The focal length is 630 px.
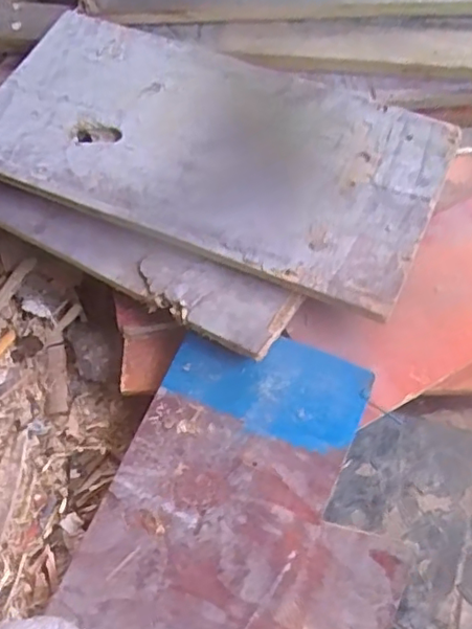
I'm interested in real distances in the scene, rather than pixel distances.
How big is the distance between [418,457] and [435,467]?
0.053 feet

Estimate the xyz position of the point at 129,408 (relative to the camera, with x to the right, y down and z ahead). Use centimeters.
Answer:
(-9.7, 8.6, 56.6)

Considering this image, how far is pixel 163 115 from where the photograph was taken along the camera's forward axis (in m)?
0.652

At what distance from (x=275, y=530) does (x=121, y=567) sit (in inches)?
4.84

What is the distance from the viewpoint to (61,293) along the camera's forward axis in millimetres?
621

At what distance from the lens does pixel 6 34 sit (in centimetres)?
74.3

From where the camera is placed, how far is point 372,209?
0.586 m

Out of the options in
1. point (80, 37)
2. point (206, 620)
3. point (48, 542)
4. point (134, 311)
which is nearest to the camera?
point (206, 620)

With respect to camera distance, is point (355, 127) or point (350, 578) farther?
point (355, 127)

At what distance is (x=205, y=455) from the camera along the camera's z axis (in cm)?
50.7

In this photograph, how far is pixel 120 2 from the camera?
749 mm

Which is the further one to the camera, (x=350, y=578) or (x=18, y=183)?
(x=18, y=183)

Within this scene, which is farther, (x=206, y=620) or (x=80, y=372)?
(x=80, y=372)

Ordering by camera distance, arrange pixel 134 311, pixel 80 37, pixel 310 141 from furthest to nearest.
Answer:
pixel 80 37, pixel 310 141, pixel 134 311

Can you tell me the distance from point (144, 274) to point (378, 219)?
0.704 feet

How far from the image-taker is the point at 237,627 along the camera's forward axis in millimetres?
449

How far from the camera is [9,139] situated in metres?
0.628

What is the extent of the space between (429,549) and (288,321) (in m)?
0.219

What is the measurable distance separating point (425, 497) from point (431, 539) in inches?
1.34

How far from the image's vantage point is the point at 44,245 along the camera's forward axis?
0.598 metres

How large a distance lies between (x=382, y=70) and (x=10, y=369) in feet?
1.713

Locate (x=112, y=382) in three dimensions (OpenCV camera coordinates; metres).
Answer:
(-0.113, 0.062, 0.571)

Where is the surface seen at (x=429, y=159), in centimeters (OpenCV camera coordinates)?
(17.9, -14.2, 60.9)
